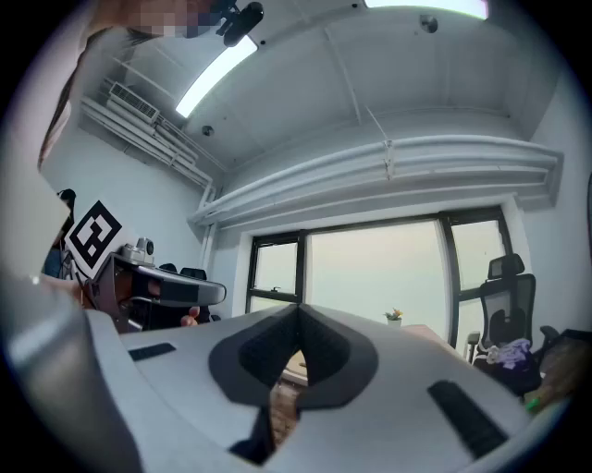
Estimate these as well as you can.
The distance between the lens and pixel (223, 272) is 206 cm.
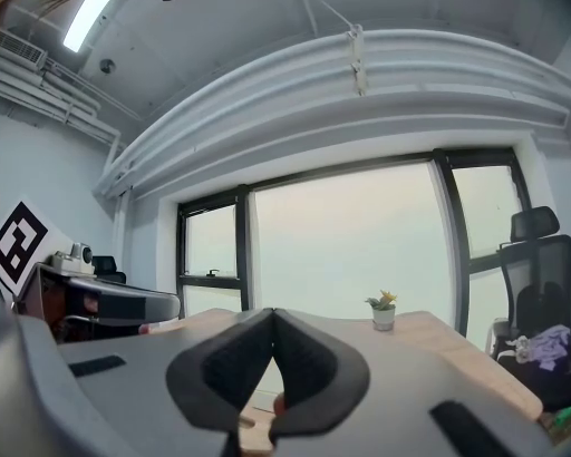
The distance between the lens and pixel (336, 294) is 122 cm.
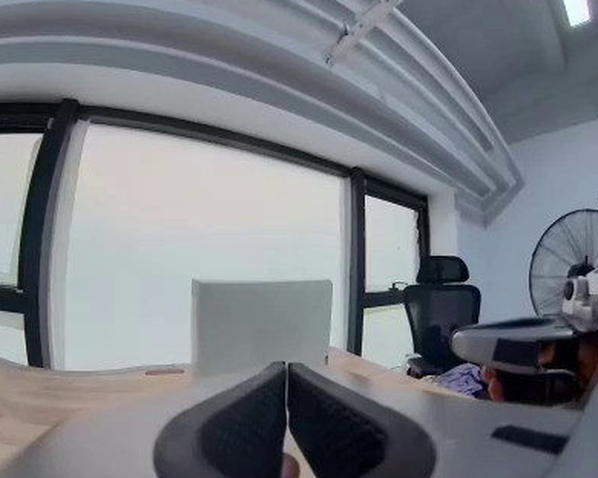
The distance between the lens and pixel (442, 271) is 134 cm.
